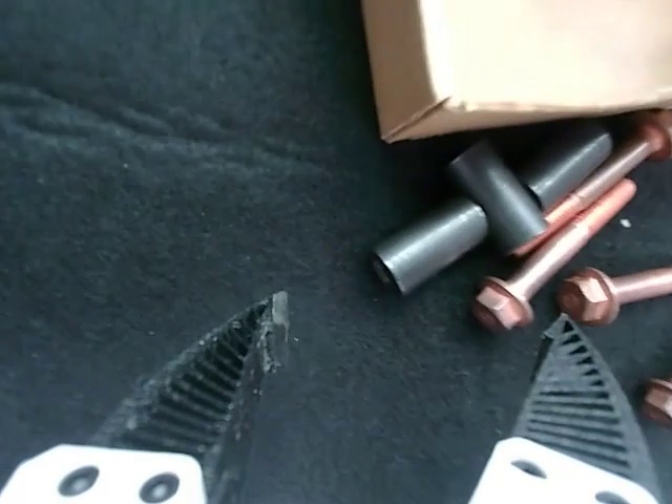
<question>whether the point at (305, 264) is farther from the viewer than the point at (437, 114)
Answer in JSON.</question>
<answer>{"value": true}</answer>
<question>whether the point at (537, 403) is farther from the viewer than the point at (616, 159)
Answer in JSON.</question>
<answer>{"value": false}</answer>
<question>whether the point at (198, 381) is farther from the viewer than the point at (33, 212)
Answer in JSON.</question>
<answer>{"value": false}</answer>
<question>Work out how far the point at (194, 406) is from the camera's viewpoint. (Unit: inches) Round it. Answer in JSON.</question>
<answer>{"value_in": 4}</answer>
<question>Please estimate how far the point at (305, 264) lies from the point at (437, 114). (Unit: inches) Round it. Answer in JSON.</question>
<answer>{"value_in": 2}</answer>
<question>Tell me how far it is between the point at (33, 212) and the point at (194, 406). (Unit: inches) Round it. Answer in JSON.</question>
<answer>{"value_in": 3}</answer>
